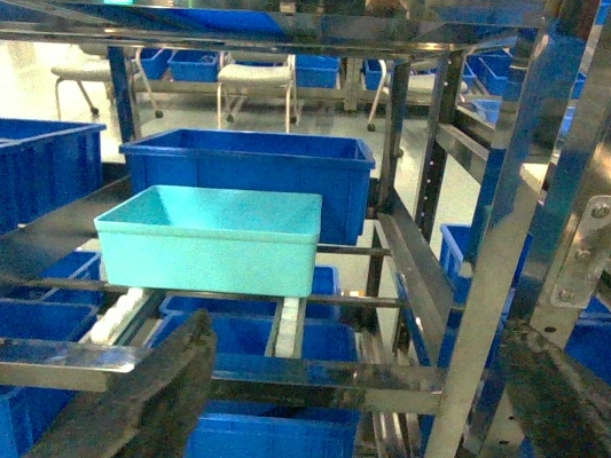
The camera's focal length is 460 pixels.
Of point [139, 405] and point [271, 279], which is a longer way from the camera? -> Point [271, 279] is more distant.
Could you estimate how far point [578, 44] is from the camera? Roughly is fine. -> 0.32 m, roughly.
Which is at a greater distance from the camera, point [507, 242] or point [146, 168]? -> My answer is point [146, 168].
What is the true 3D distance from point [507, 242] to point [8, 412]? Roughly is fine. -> It's about 0.84 m.
